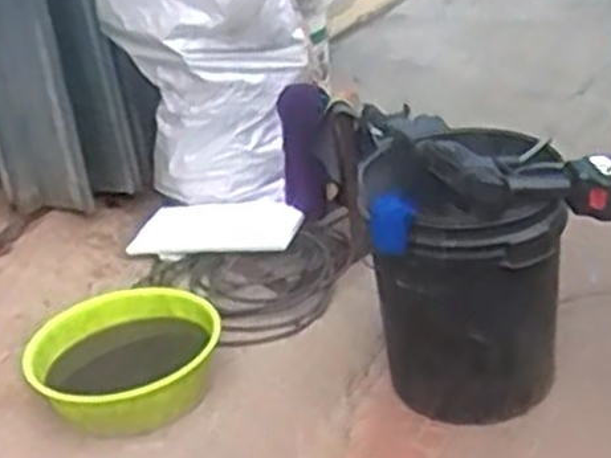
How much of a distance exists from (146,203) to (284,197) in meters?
0.41

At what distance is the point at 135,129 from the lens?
7.460 feet

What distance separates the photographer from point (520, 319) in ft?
5.04

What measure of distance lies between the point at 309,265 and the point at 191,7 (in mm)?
570

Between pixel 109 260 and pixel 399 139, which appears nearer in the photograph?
pixel 399 139

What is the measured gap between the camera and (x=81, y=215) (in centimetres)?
227.4

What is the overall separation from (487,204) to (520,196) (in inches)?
2.62

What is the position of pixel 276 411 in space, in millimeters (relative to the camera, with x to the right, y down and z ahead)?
(-49, 320, 1702)

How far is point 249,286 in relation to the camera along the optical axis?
6.748 ft

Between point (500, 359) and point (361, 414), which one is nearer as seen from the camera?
point (500, 359)

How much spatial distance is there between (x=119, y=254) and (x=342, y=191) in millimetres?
512

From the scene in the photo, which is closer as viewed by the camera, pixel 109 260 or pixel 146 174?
pixel 109 260

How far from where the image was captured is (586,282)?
1.96m

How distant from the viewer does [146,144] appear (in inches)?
90.92

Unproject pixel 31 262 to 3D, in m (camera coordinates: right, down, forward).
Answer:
(-0.583, 0.075, 2.177)

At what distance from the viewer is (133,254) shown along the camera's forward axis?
7.121 ft

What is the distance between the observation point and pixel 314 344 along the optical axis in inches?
73.01

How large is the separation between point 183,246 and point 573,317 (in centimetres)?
91.6

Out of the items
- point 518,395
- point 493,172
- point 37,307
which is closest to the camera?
point 493,172

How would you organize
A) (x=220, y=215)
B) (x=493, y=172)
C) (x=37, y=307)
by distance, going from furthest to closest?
(x=220, y=215)
(x=37, y=307)
(x=493, y=172)

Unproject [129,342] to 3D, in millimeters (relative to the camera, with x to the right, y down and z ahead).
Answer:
(-315, 207, 1807)

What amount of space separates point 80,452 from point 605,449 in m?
0.89

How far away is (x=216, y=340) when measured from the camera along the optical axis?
1.81 meters
